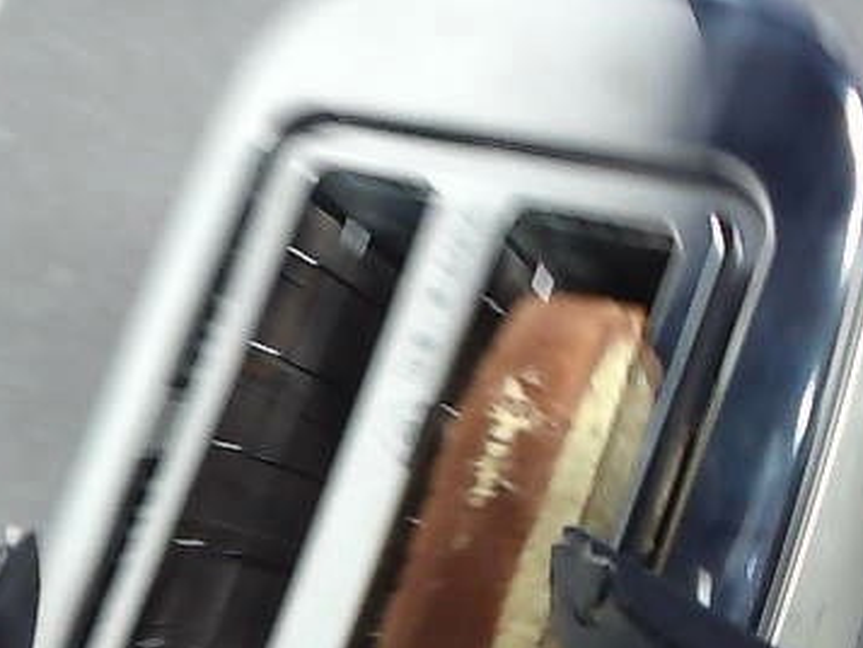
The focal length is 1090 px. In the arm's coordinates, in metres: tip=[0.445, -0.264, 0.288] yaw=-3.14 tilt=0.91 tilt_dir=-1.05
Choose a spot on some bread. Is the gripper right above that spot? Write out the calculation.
Bread: pixel (535, 460)
Going straight down, the gripper lands at: (520, 635)
Offset right in the picture ≈ 0.007 m
Offset up in the picture ≈ 0.029 m
Picture right, in the arm's axes = (cos(yaw), sin(yaw)) = (cos(-3.14), sin(-3.14)) = (-1.000, -0.002)
Picture up, in the arm's axes = (-sin(yaw), cos(yaw)) = (0.002, -1.000)
Move = offset right · picture right + offset up · picture up = 0.007 · (-1.000, -0.002) + 0.029 · (0.002, -1.000) = (-0.007, -0.029) m
Target = tip + move = (0.445, -0.264) + (-0.007, -0.029) = (0.438, -0.293) m
Distance to move = √((-0.007)² + (-0.029)²) = 0.030 m
Lined up (within 0.02 m)? 0.030 ≥ 0.02, so no
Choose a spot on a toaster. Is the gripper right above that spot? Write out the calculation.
Toaster: pixel (460, 134)
Going straight down, the gripper lands at: (520, 635)
Offset right in the picture ≈ -0.008 m
Offset up in the picture ≈ 0.109 m
Picture right, in the arm's axes = (cos(yaw), sin(yaw)) = (cos(-3.14), sin(-3.14)) = (-1.000, -0.002)
Picture up, in the arm's axes = (-sin(yaw), cos(yaw)) = (0.002, -1.000)
Move = offset right · picture right + offset up · picture up = -0.008 · (-1.000, -0.002) + 0.109 · (0.002, -1.000) = (0.008, -0.109) m
Target = tip + move = (0.445, -0.264) + (0.008, -0.109) = (0.453, -0.373) m
Distance to move = √(0.008² + (-0.109)²) = 0.109 m
Lined up (within 0.02 m)? 0.109 ≥ 0.02, so no
